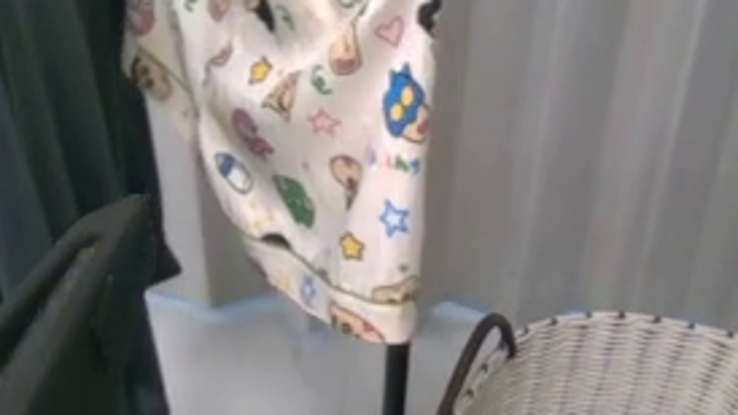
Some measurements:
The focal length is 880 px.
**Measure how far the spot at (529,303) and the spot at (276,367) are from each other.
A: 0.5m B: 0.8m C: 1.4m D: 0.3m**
A

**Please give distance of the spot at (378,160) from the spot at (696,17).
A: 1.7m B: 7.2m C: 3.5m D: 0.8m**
D

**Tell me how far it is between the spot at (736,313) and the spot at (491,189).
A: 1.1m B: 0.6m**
B

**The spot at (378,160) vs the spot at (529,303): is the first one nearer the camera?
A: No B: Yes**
B

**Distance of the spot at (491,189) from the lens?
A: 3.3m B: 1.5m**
B

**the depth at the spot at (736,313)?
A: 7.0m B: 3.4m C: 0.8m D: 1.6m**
D

